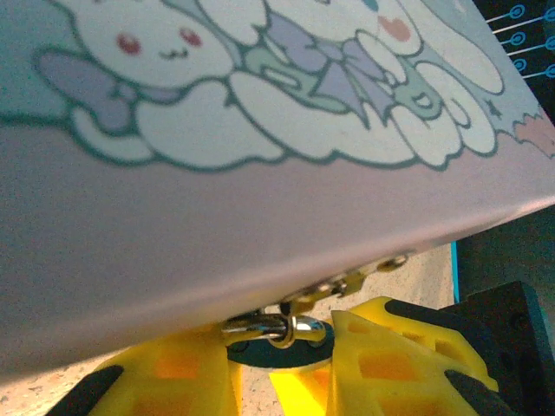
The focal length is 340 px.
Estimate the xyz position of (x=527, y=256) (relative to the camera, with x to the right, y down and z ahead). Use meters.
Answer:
(0.385, 0.076, 0.513)

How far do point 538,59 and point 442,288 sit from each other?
35.1 cm

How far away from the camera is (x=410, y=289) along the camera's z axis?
394mm

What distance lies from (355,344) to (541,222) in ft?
1.856

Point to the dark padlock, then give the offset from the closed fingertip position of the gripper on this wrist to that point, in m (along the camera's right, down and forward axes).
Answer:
[279, 352], offset (-0.001, 0.000, -0.012)

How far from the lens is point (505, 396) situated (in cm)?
10.4

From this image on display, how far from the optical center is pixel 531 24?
47.0 cm

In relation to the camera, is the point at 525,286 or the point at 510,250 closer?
the point at 525,286

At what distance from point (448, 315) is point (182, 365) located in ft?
0.305

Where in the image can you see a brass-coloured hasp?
(351, 281)

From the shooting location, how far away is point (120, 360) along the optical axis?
0.064m

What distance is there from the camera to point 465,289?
57.9cm

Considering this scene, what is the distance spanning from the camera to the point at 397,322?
0.367 ft

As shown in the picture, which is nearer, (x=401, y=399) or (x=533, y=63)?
(x=401, y=399)

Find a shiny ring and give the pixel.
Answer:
[290,329]

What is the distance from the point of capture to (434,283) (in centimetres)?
46.0

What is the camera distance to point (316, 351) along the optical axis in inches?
2.70

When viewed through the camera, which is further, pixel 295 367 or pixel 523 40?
pixel 523 40

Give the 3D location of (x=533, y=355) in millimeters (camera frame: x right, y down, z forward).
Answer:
(88, 51, 114)

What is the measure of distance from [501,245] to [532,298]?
482 millimetres
